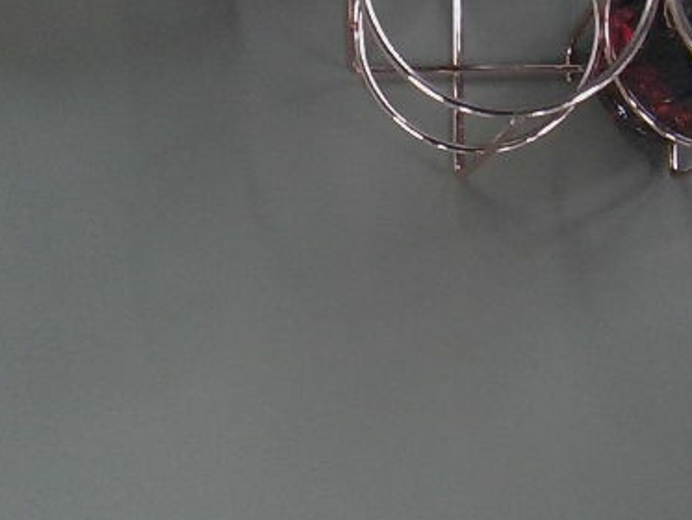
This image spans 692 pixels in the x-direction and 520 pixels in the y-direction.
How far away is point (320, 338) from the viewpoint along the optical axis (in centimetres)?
35.8

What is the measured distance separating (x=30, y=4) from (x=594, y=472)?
0.996 feet

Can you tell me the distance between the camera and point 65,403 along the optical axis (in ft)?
1.17

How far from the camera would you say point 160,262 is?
1.181 feet

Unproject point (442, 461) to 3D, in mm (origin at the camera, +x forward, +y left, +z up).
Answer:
(354, -40, -84)

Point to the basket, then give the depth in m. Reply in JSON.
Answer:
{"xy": [501, 56], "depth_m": 0.365}

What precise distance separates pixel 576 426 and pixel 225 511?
0.494 ft

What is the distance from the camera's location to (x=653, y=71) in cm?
31.3

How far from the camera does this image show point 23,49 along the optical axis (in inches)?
14.41

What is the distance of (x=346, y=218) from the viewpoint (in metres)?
0.36

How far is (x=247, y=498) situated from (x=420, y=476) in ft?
0.24

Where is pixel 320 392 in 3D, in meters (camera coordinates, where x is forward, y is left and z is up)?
(0.356, 0.011, -0.055)

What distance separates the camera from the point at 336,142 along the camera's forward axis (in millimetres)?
363

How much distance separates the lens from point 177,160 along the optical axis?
36.3 cm

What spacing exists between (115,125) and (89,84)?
0.78 inches
